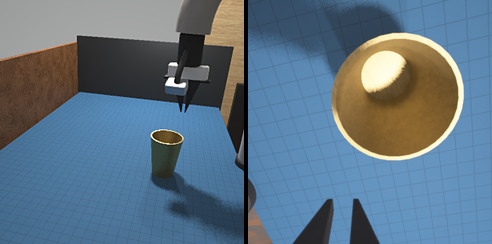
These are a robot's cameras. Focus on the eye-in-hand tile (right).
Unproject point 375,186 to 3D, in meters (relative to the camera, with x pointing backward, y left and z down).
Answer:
(-0.305, -0.008, 0.091)

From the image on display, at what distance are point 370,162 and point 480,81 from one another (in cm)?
16.6

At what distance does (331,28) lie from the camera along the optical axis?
229 mm

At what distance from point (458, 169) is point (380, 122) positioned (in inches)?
6.16

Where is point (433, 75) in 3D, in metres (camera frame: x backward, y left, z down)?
(-0.174, -0.051, -0.038)

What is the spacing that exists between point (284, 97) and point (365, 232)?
0.224 m

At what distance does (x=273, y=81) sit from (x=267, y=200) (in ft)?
0.597

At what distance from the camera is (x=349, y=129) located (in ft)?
0.523

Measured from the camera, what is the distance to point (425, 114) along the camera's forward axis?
184 millimetres

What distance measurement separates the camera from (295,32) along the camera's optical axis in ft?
0.757

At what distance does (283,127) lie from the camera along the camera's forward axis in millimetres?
272

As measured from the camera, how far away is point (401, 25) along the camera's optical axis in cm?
22.9

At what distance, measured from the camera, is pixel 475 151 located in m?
0.284

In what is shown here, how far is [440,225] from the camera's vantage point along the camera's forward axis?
1.087 ft

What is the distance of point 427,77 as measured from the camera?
0.624 ft

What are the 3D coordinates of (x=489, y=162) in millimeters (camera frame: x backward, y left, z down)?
(-290, -159, 54)

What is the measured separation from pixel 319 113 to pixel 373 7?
5.27 inches
